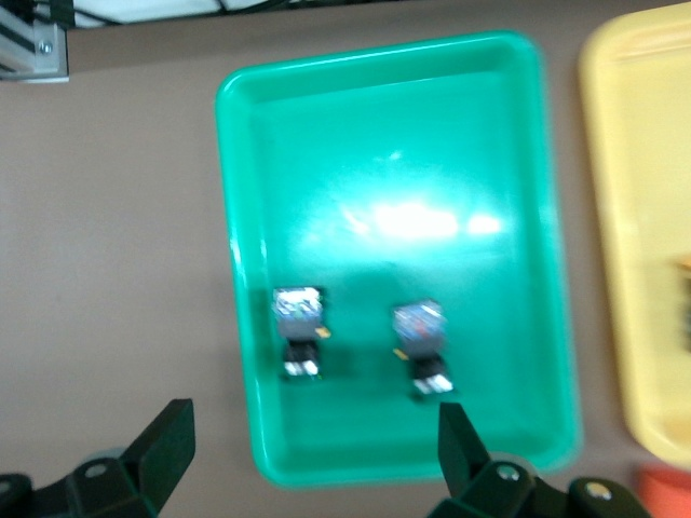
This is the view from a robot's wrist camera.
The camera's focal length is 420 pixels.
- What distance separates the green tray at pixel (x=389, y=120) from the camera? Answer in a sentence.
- From where the picture was taken, the green tray at pixel (x=389, y=120) is about 34.4 centimetres away.
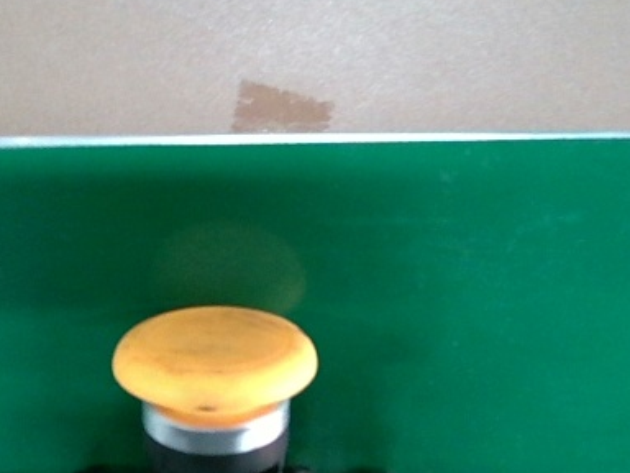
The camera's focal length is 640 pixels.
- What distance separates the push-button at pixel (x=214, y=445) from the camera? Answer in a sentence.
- From where the picture was taken, the push-button at pixel (x=214, y=445) is about 11.7 centimetres away.
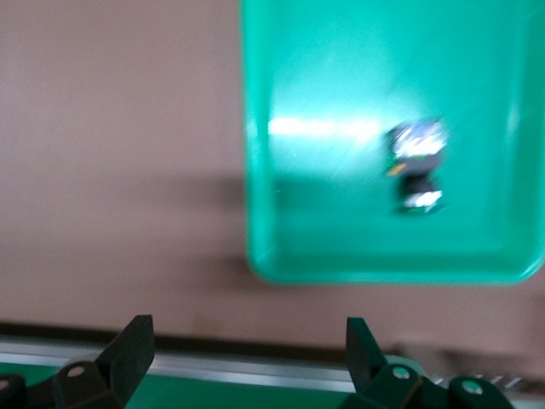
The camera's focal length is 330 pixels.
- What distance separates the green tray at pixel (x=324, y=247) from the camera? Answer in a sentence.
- From where the picture was taken, the green tray at pixel (x=324, y=247) is about 31.1 centimetres away.
